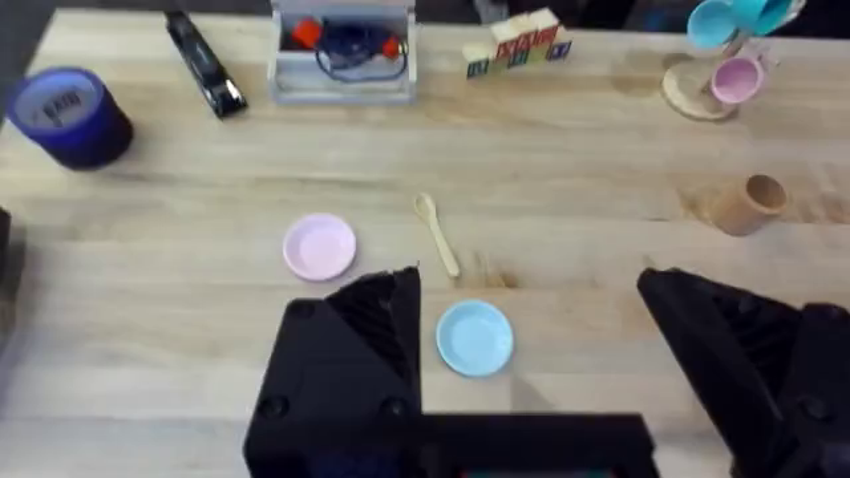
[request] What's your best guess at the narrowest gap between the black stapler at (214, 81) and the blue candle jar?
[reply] about 8.9 centimetres
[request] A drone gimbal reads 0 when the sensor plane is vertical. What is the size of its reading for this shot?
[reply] about 64 degrees
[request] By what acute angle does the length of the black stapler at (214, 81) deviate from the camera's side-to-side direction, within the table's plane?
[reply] about 53 degrees
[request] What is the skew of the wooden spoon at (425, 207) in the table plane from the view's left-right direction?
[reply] about 66 degrees
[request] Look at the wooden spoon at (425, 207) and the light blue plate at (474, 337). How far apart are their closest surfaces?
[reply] about 3.2 centimetres
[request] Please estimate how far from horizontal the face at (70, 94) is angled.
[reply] about 6 degrees
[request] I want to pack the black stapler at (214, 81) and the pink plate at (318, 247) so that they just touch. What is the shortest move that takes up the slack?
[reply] about 17.9 centimetres
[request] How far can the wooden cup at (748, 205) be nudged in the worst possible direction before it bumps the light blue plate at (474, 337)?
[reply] about 28.3 centimetres
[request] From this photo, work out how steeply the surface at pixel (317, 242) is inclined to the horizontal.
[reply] about 1 degree
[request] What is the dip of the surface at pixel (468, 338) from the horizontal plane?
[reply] about 2 degrees
